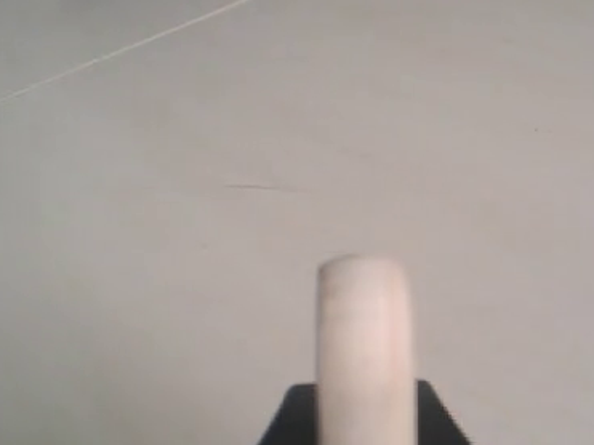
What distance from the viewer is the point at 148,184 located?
0.563 metres

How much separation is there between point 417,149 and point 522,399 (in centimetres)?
22.8

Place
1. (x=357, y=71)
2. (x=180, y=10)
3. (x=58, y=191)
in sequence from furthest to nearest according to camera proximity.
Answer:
(x=180, y=10) → (x=357, y=71) → (x=58, y=191)

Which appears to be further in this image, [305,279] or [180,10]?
[180,10]

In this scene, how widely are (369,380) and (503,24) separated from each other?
620 millimetres

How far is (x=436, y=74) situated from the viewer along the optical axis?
1.990 ft

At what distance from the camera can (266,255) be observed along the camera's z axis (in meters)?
0.456

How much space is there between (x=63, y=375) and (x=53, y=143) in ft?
0.992

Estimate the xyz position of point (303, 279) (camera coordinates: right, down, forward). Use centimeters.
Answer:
(0.4, 3.1, 42.9)

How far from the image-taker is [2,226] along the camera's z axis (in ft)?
1.841

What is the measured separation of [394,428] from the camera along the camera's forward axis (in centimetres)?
8.7

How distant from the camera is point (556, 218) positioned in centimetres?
41.9

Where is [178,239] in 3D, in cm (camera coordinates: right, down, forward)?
(-7.3, 1.0, 49.4)

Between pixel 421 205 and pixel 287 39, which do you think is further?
pixel 287 39

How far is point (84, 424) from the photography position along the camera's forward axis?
1.231 feet

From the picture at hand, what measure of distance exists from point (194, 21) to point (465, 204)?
1.647 ft

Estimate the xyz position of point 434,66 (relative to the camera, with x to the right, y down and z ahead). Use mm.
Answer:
(109, -123, 618)

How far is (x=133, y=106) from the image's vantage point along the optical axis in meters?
0.691

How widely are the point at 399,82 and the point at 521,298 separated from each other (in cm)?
28.0

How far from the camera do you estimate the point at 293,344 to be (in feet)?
1.266

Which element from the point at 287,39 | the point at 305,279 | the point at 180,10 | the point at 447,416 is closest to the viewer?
the point at 447,416

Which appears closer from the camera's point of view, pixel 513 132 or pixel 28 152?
pixel 513 132

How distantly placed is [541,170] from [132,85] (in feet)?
1.348
